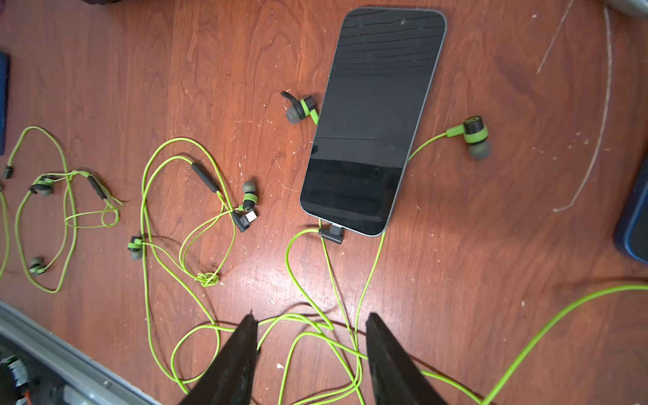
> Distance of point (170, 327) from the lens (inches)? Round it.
From the viewpoint of this photo, point (170, 327) is 10 in away.
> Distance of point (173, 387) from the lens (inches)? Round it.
From the viewpoint of this photo, point (173, 387) is 10 in away.
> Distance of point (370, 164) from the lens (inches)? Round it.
From the viewpoint of this photo, point (370, 164) is 7 in away.
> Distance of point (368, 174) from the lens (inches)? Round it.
From the viewpoint of this photo, point (368, 174) is 7 in away.
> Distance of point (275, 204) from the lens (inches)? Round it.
From the viewpoint of this photo, point (275, 204) is 8 in away.
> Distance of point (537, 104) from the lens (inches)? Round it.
From the viewpoint of this photo, point (537, 104) is 5 in away.
